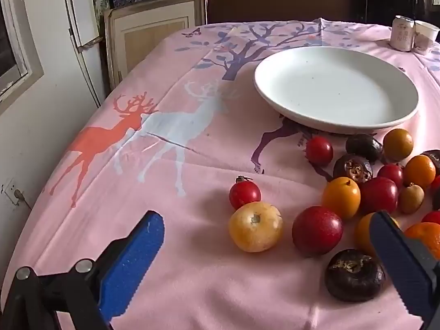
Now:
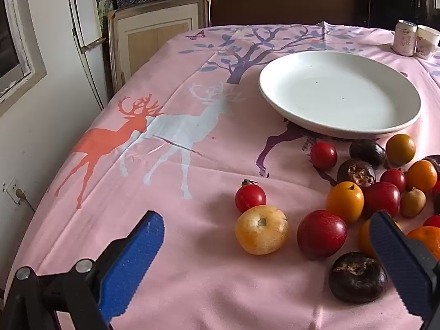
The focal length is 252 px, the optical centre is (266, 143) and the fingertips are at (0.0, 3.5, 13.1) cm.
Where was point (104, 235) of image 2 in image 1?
[98, 233]
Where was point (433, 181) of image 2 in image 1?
[431, 176]
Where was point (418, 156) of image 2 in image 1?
[416, 150]
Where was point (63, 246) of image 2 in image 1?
[57, 245]
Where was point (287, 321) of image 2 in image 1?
[282, 320]
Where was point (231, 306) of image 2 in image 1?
[225, 305]
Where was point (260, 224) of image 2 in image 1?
[253, 221]
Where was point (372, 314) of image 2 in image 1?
[369, 313]
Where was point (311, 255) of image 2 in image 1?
[306, 252]
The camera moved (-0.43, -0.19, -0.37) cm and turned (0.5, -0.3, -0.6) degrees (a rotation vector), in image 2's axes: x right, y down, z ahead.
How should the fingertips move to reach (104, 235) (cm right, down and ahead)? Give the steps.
In image 1: (98, 233)
Lens distortion: too large to triangulate
Depth by eye ≈ 19.5 cm
Right of the camera ≈ -15.7 cm
Down from the camera ≈ 8.9 cm
From the fingertips = (right, down, depth) - fingertips = (-15.7, 8.9, 19.5) - (0.0, 3.5, 13.1) = (-15.7, 5.4, 6.4) cm
Would closing now pinch that exact spot? no
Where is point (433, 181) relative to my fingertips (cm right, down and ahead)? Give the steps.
In image 1: (431, 176)
Lens distortion: too large to triangulate
Depth by eye ≈ 22.1 cm
Right of the camera ≈ 17.7 cm
Down from the camera ≈ 4.0 cm
From the fingertips = (right, down, depth) - fingertips = (17.7, 4.0, 22.1) - (0.0, 3.5, 13.1) = (17.7, 0.5, 9.0) cm
Would closing now pinch that exact spot? no
